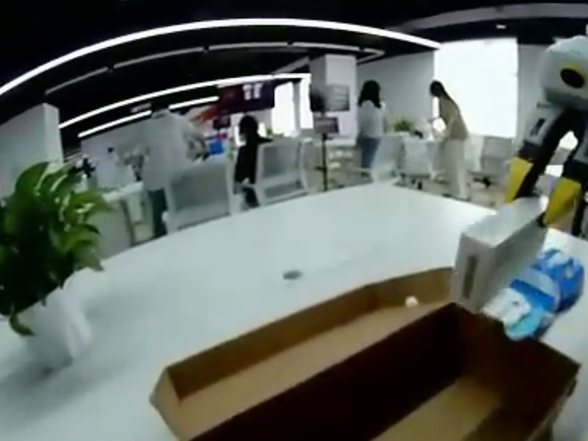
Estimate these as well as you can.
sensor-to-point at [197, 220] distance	7.1ft
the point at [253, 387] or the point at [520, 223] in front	The point at [520, 223]
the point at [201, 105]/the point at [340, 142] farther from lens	The point at [201, 105]
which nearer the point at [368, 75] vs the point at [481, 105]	The point at [481, 105]
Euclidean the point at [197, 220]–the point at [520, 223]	6.9ft
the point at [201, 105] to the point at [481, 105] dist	17.0ft
